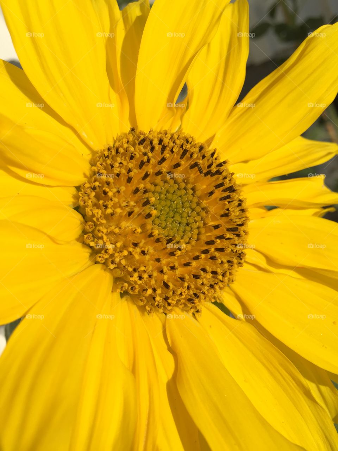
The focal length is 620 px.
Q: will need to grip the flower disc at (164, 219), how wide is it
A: Just about 4.5 centimeters.
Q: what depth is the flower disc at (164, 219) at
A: Maybe 15.5 centimeters.
